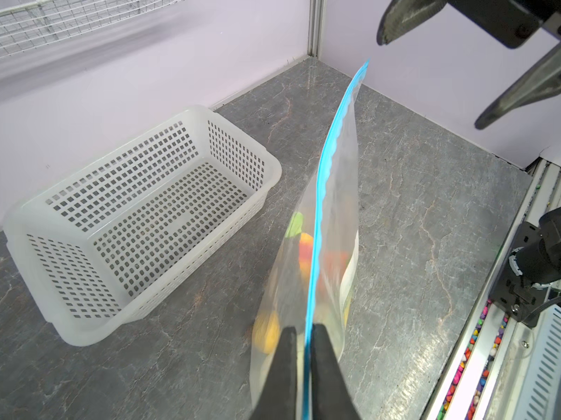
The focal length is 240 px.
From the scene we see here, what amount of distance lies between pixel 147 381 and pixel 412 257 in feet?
1.507

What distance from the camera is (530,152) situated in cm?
54.1

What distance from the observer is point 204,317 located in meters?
0.389

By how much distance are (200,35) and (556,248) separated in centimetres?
76.5

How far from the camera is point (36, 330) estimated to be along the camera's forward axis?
394mm

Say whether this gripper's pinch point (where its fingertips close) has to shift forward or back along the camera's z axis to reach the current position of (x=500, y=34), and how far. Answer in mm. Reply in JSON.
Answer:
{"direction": "forward", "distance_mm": 38}

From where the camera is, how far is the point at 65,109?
478 millimetres

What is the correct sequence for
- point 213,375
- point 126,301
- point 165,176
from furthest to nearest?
1. point 165,176
2. point 126,301
3. point 213,375

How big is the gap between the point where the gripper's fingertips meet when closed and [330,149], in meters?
0.080

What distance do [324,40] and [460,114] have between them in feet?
1.553

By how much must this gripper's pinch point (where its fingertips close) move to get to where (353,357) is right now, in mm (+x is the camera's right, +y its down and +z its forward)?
(103, 157, 255)

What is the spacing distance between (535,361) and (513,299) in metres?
0.085

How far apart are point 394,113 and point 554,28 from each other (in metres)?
0.561

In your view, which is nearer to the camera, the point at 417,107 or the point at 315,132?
the point at 315,132

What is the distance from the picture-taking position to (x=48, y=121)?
1.548 feet

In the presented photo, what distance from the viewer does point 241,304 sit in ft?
1.299

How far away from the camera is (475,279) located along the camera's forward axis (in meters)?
0.396

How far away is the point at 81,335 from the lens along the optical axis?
289 mm

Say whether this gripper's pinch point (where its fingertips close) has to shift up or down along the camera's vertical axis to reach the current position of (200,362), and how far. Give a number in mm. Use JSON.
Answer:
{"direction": "down", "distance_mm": 158}

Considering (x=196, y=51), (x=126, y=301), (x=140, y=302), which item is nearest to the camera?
(x=140, y=302)

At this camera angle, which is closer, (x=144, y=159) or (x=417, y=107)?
(x=144, y=159)

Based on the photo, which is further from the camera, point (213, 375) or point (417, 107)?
point (417, 107)

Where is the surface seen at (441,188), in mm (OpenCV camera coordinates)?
(357, -45, 497)

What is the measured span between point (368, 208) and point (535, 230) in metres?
0.330

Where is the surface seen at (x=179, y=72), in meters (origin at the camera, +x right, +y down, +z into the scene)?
(-0.236, -0.304, 0.576)

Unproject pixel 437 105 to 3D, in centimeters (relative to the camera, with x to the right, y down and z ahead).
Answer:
(42.6, -26.3, 60.4)

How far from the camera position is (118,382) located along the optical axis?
0.353 metres
